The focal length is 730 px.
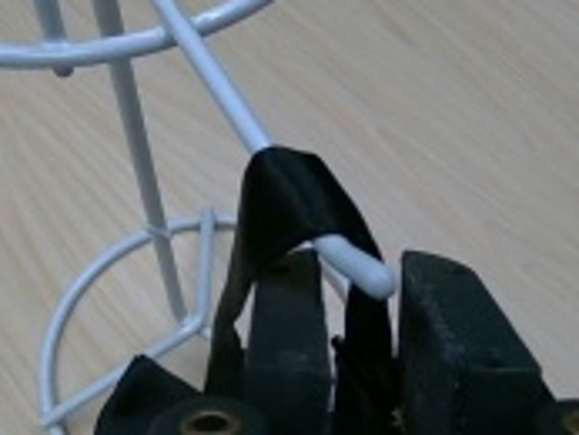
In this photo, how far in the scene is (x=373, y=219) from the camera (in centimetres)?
34.0

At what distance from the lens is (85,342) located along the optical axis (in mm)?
304

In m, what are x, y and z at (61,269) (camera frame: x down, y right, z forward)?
(0.023, -0.101, 0.324)

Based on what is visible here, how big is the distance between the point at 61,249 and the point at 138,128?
0.155m

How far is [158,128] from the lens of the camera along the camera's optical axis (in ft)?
1.218

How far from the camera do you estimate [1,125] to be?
1.215 feet

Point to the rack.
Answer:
[75, 18]

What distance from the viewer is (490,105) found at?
383mm

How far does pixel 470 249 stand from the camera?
0.331 metres

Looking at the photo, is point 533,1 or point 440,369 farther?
point 533,1

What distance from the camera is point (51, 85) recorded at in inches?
15.20

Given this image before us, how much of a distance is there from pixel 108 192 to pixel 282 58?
122 millimetres

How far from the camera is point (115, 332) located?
12.09 inches

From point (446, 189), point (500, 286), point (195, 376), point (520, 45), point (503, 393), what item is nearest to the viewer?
point (503, 393)

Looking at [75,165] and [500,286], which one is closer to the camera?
[500,286]

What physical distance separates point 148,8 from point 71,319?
0.197 meters

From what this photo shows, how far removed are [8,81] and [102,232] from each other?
112 millimetres

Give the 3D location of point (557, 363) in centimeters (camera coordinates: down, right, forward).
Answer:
(6.1, 11.2, 30.0)
